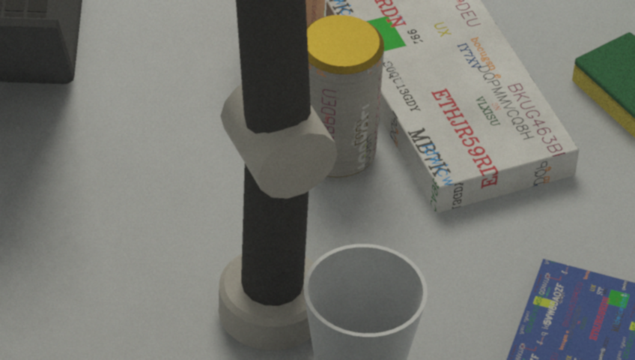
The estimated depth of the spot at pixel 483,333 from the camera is 6.7 ft.
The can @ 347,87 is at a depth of 6.8 ft.
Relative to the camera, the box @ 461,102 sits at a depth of 7.1 ft.
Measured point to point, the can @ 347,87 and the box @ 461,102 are 0.4 ft apart.
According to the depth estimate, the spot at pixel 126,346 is 6.6 ft from the camera.
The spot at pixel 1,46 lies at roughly 6.8 ft from the camera.
